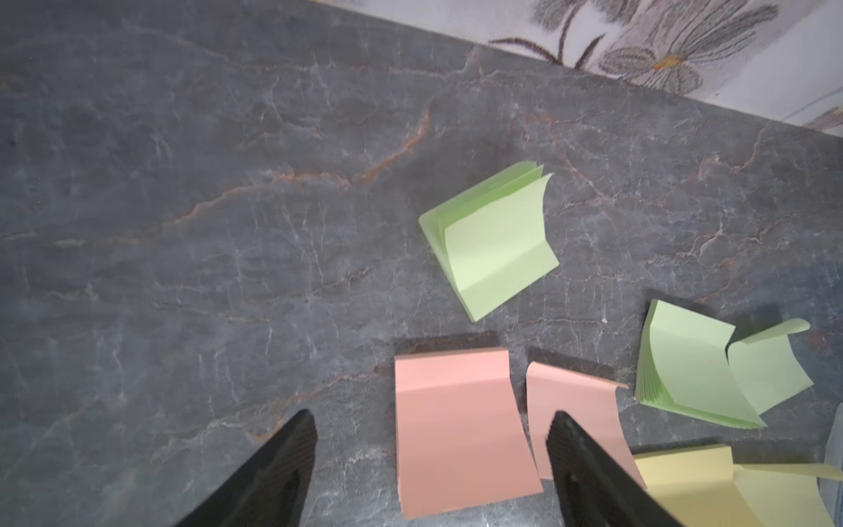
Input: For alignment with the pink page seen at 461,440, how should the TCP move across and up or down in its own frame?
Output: Right: 1.9 cm, down: 7.0 cm.
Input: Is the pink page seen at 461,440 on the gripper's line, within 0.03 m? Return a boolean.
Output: False
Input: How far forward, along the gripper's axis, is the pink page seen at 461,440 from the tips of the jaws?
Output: About 4.2 cm.
